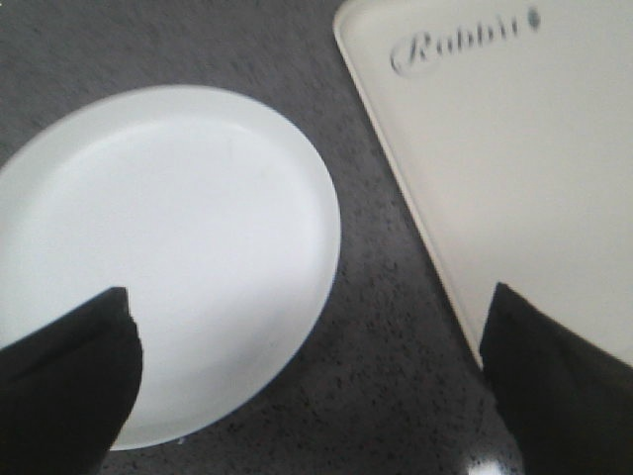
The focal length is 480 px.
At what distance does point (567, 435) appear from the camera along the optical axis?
0.250ft

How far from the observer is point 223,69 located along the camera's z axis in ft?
1.004

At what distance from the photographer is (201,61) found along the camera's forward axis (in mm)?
310

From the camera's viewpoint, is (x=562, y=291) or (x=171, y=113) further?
(x=171, y=113)

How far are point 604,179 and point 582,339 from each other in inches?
7.90

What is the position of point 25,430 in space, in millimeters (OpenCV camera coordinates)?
(-41, 30, 68)

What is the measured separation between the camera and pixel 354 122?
280mm

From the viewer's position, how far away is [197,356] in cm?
22.7

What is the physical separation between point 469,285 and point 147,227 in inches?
6.57

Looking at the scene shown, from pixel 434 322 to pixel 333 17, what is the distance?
0.207m

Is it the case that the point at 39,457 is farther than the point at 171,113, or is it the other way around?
the point at 171,113

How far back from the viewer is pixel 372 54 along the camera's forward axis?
0.979ft

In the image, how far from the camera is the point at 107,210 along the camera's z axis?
26.6cm

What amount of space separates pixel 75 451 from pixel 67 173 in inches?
9.03

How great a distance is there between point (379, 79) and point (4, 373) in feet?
0.841

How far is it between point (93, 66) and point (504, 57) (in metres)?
0.254

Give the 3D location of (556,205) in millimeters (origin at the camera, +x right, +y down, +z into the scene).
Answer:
(119, -5, 243)

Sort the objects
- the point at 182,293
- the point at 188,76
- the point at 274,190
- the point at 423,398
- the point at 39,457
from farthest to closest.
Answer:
the point at 188,76 → the point at 274,190 → the point at 182,293 → the point at 423,398 → the point at 39,457

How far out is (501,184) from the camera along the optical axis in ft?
0.823

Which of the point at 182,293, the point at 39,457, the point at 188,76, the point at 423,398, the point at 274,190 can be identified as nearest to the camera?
the point at 39,457

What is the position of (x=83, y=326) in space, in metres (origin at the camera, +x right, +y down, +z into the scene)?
(-0.039, 0.018, 0.081)

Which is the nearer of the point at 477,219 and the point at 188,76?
the point at 477,219

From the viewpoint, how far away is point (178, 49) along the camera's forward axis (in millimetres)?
315
